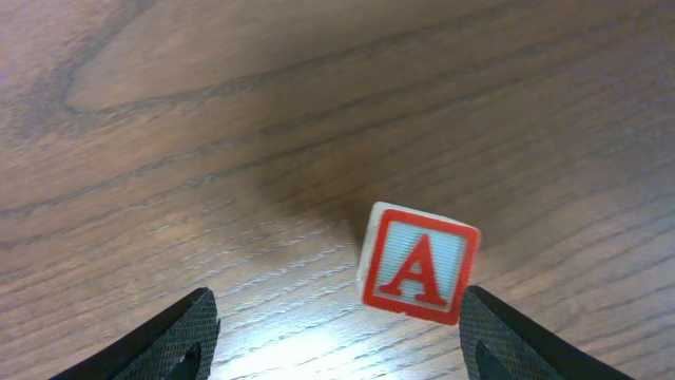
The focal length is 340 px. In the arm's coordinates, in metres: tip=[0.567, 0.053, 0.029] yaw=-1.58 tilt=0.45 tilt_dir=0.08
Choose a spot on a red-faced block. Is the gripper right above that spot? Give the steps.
Red-faced block: pixel (420, 246)
Spot straight below the gripper: (338, 282)
Error right in the picture ≈ 0.024 m
Error up in the picture ≈ 0.018 m
Picture right, in the arm's axes = (cos(yaw), sin(yaw)) = (cos(-1.58), sin(-1.58)) = (-0.009, -1.000)
Picture up, in the arm's axes = (-sin(yaw), cos(yaw)) = (1.000, -0.009)
Move = error right × picture right + error up × picture up = 0.024 × (-0.009, -1.000) + 0.018 × (1.000, -0.009) = (0.018, -0.024) m
Goal = tip + move = (0.567, 0.053) + (0.018, -0.024) = (0.585, 0.029) m
Length of the move = √(0.018² + (-0.024)²) = 0.030 m
Lined up (within 0.02 m)? 0.030 ≥ 0.02, so no
